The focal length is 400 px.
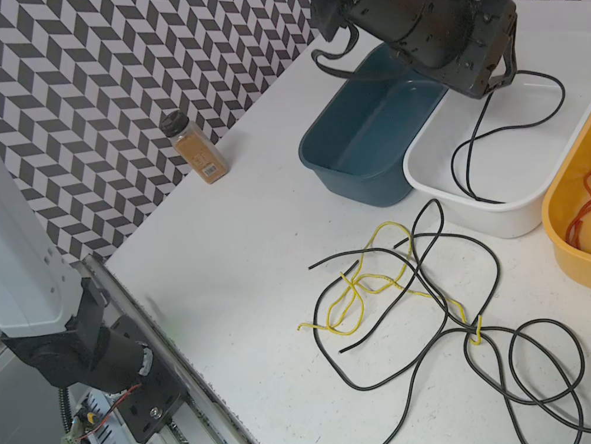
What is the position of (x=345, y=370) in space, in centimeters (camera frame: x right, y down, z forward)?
(5.6, 15.1, 41.0)

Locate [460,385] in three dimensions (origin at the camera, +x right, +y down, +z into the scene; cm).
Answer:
(15.4, 14.3, 33.3)

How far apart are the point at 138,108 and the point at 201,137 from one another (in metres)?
0.154

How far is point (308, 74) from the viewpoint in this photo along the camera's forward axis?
2.698ft

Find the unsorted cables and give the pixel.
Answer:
[447, 319]

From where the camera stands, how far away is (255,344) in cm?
49.6

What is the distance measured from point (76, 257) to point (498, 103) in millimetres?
746

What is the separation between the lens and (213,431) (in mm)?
457

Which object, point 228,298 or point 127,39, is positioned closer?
point 228,298

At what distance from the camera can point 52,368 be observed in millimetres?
452

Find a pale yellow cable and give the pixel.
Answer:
(354, 285)

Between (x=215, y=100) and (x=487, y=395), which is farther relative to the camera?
(x=215, y=100)

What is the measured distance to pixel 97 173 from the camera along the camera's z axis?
30.38 inches

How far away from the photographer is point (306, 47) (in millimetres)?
915

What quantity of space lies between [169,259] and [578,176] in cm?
59.0

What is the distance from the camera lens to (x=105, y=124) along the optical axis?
0.758m

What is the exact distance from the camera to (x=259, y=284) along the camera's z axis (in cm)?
55.5

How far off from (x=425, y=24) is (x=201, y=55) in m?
0.595

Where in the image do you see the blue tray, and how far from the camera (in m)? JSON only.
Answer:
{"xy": [358, 145], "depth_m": 0.608}

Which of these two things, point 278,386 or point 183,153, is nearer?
point 278,386
